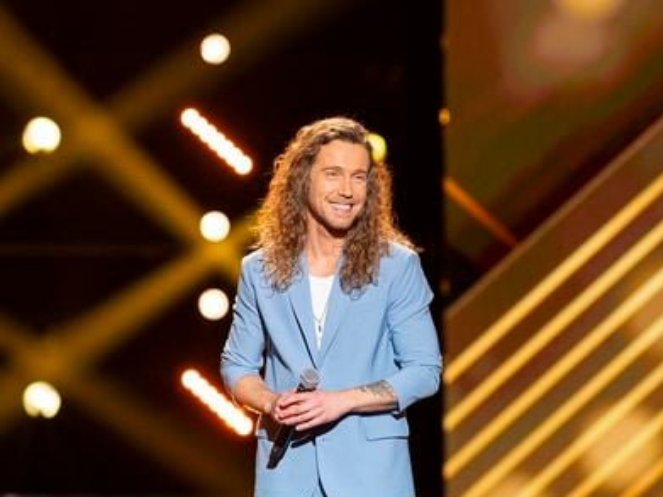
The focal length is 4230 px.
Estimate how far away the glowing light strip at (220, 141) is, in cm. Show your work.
Endpoints: (182, 111), (251, 172)
Real size ≈ 36.2 cm
Size in the image = √((251 - 182)² + (172 - 111)²) = 92 px
Depth = focal length × real size / size in the image = 4230 × 36.2 / 92 = 1664.4 cm
